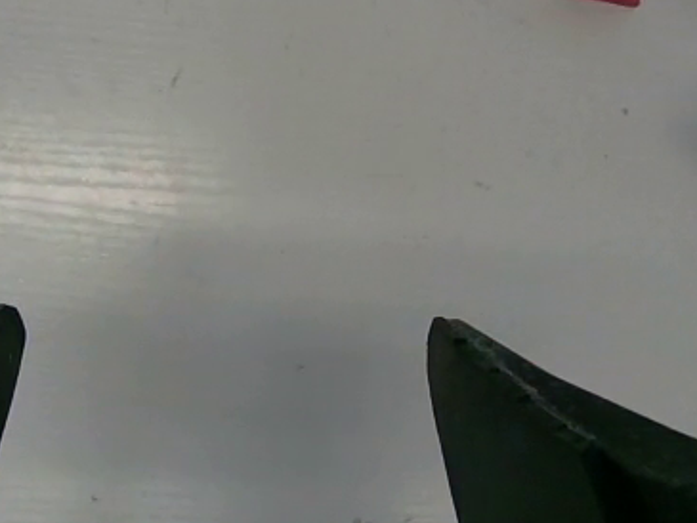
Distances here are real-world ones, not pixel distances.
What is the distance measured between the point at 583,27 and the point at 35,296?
0.895ft

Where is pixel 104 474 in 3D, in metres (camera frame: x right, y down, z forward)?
(-0.103, 0.090, 0.309)

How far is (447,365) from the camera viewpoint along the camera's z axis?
0.138m

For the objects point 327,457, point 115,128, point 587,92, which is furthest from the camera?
point 587,92

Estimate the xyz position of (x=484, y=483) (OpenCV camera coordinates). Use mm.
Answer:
(20, 34, 117)

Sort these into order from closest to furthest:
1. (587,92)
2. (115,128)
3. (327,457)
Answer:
(115,128), (327,457), (587,92)

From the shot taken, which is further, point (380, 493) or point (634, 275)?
point (634, 275)

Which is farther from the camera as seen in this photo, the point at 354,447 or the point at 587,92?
the point at 587,92

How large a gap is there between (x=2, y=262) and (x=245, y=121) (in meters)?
0.118

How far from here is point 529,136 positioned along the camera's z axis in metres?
0.351

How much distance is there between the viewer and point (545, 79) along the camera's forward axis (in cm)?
35.2

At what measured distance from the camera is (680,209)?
370 mm

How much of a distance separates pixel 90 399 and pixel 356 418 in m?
0.115

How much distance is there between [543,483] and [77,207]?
0.254 meters

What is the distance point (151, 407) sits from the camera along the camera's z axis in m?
0.313

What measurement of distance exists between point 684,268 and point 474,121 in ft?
0.402

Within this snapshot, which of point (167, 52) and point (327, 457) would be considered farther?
point (327, 457)

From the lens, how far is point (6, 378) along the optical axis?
0.139 metres

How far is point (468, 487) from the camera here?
0.411 feet

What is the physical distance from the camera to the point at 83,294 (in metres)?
0.305

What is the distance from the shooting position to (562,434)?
3.58 inches

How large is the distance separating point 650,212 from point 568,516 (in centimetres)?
30.5

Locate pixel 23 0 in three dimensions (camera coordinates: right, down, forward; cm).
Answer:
(-13.5, -10.9, 29.6)
